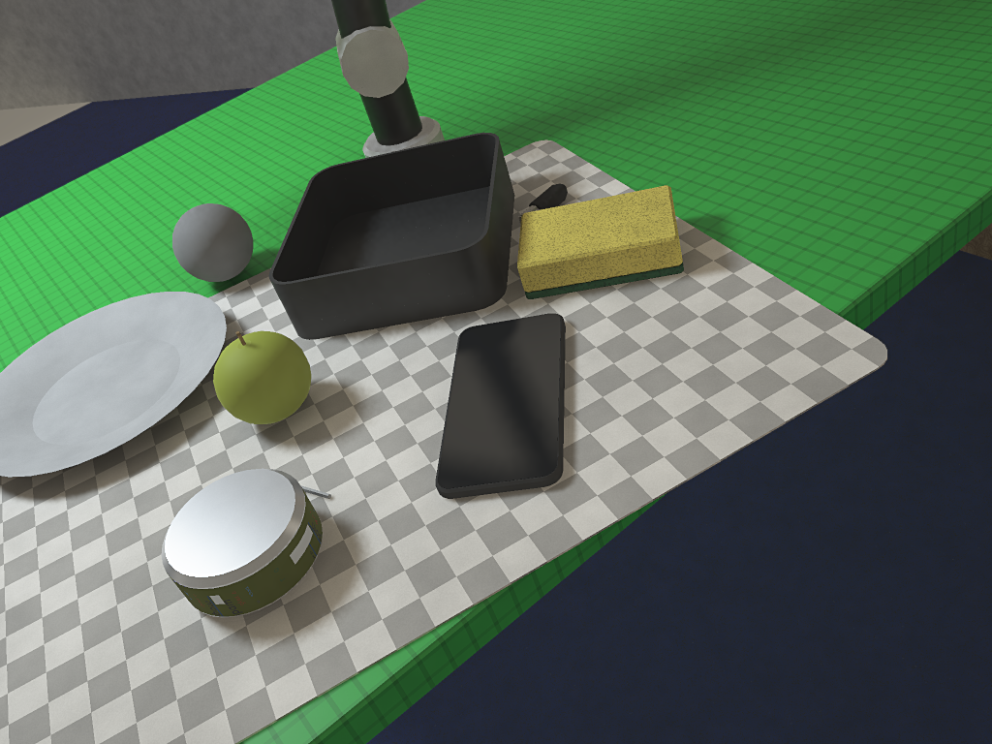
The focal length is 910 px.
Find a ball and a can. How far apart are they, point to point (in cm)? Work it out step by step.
Ball: pixel (212, 242), depth ≈ 75.3 cm
Can: pixel (242, 542), depth ≈ 49.3 cm
Offset across the image ≈ 22.1 cm
Depth offset = 75.3 − 49.3 = 26.0 cm
Distance = √(offset across the image² + depth offset²) = √(22.1² + 26.0²) = 34.1 cm
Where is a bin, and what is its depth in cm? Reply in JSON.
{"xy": [397, 227], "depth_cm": 78.4}
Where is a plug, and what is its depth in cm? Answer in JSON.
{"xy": [547, 199], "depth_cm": 73.3}
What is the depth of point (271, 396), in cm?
59.0
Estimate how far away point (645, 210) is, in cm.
64.9
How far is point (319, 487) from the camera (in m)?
0.563
